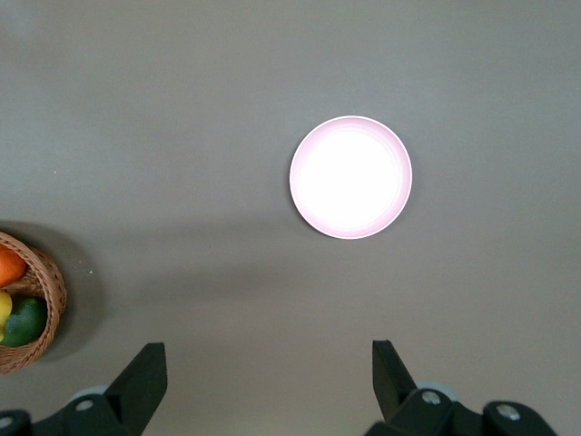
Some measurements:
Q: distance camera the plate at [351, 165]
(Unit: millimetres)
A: Approximately 581 mm.
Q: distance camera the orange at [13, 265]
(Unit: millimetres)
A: Approximately 546 mm.
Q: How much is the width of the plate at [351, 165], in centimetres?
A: Roughly 19.9 cm.
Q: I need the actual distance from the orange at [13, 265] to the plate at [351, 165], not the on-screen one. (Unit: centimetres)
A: That's roughly 56.1 cm.
